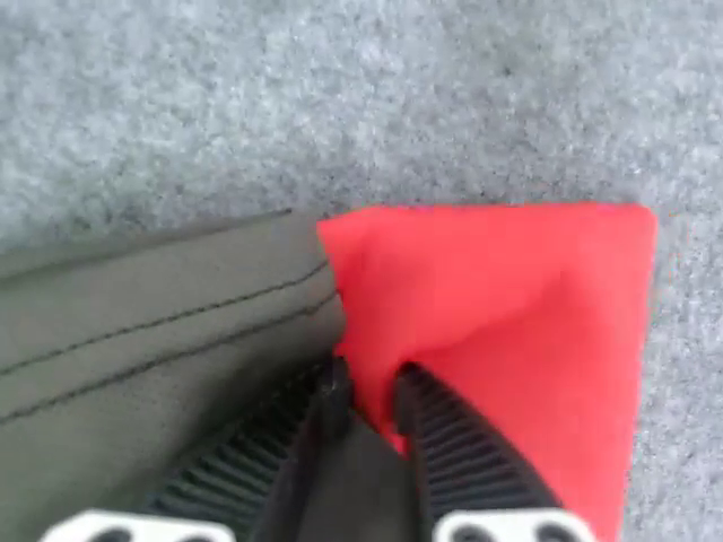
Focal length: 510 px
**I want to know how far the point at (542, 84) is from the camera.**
5.3 in

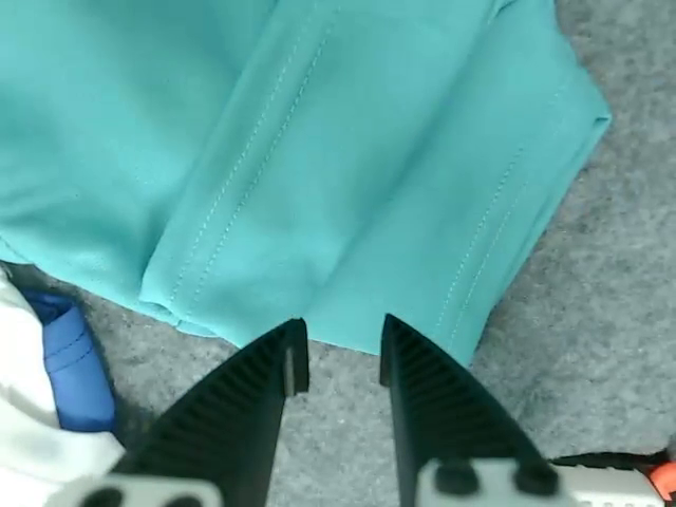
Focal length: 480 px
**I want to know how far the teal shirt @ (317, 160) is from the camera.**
6.1 in

